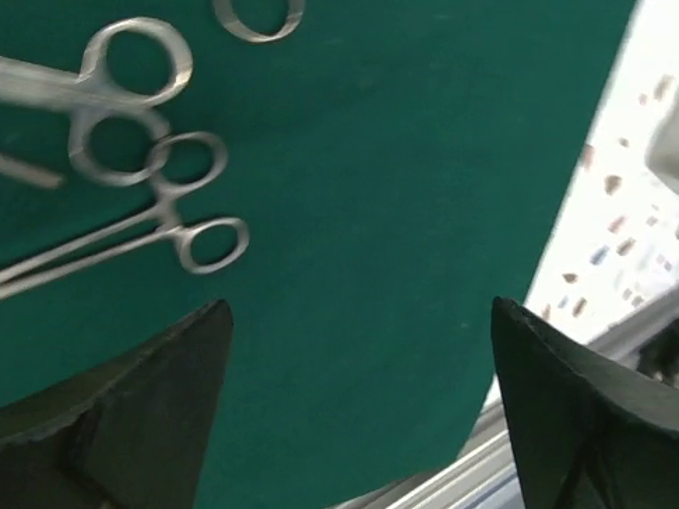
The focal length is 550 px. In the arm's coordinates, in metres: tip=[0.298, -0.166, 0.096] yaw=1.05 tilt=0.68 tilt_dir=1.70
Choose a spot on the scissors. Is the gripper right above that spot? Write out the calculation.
Scissors: pixel (90, 95)
Spot straight below the gripper: (251, 198)
Offset right in the picture ≈ -0.047 m
Offset up in the picture ≈ 0.047 m
Picture right, in the arm's axes = (cos(yaw), sin(yaw)) = (cos(1.05), sin(1.05)) = (0.498, 0.867)
Picture up, in the arm's axes = (-sin(yaw), cos(yaw)) = (-0.867, 0.498)
Move = offset right · picture right + offset up · picture up = -0.047 · (0.498, 0.867) + 0.047 · (-0.867, 0.498) = (-0.064, -0.017) m
New position = tip + move = (0.298, -0.166) + (-0.064, -0.017) = (0.234, -0.183) m
Distance to move = √((-0.064)² + (-0.017)²) = 0.066 m
Lined up (within 0.02 m)? 0.066 ≥ 0.02, so no
